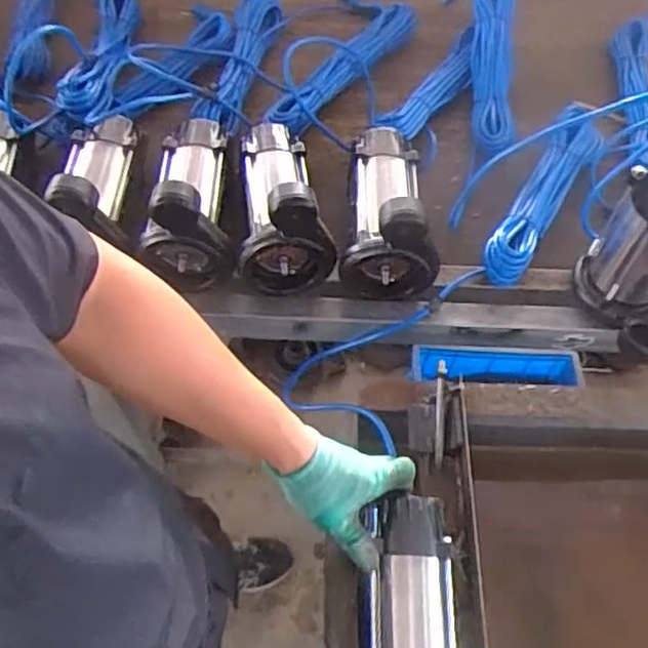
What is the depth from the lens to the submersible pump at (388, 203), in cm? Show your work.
Opposite edges: (393, 127), (373, 299)
True size across the view: about 22.9 cm
Size in the image = sqrt((393 - 373)^2 + (299 - 127)^2) = 173 px
Focal length: about 660 px
Distance from the camera = focal length * true size / size in the image = 660 * 22.9 / 173 = 87.4 cm
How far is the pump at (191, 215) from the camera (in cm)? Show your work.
Opposite edges: (187, 119), (196, 290)
True size across the view: about 22.5 cm
Size in the image = sqrt((196 - 187)^2 + (290 - 119)^2) = 171 px
Distance from the camera = focal length * true size / size in the image = 660 * 22.5 / 171 = 86.8 cm
